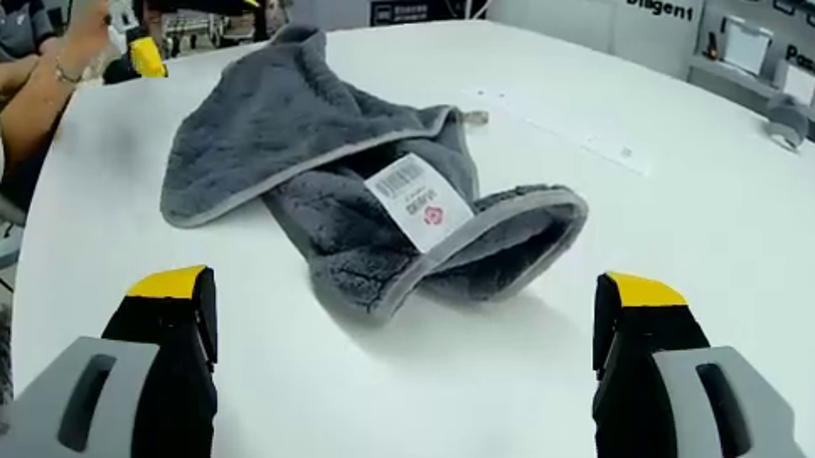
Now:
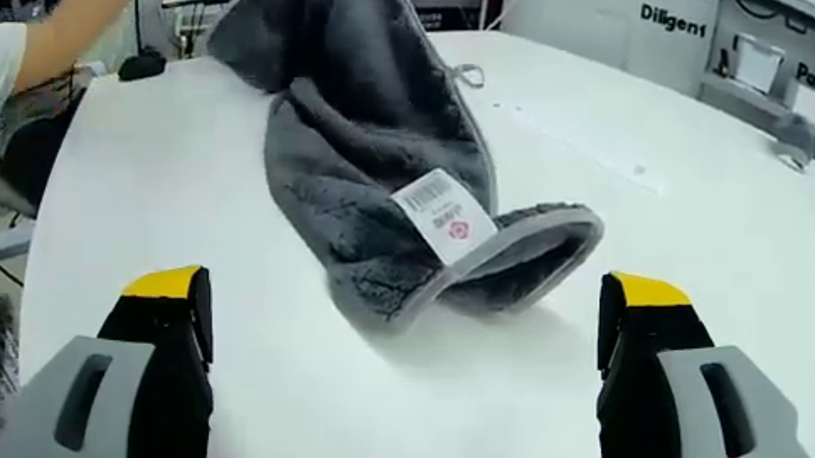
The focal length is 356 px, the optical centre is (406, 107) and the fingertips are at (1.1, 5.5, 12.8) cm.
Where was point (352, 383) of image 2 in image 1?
[335, 377]
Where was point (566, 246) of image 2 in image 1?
[551, 232]
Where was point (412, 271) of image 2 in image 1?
[388, 260]
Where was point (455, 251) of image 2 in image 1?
[430, 238]
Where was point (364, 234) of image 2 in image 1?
[344, 226]
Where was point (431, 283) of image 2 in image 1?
[408, 272]
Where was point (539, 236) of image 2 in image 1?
[520, 220]
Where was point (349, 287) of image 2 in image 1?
[328, 279]
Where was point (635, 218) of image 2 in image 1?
[623, 200]
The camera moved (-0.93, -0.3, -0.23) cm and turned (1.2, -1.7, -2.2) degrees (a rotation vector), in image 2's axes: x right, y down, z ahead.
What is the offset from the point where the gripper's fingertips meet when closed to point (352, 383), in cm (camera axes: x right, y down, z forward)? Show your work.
In image 1: (335, 377)
Lens distortion: too large to triangulate
Depth: about 14.1 cm
Right of the camera: about -2.7 cm
Down from the camera: about 14.2 cm
Offset = (right, down, depth) - fingertips = (-2.7, 14.2, 14.1) - (1.1, 5.5, 12.8) = (-3.8, 8.7, 1.3) cm
Is that point where the fingertips would close? no
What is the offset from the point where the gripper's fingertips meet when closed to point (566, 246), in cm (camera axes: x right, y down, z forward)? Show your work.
In image 1: (551, 232)
Lens distortion: too large to triangulate
Depth: about 16.4 cm
Right of the camera: about 8.5 cm
Down from the camera: about 7.4 cm
Offset = (right, down, depth) - fingertips = (8.5, 7.4, 16.4) - (1.1, 5.5, 12.8) = (7.4, 1.9, 3.6) cm
Is that point where the fingertips would close? no
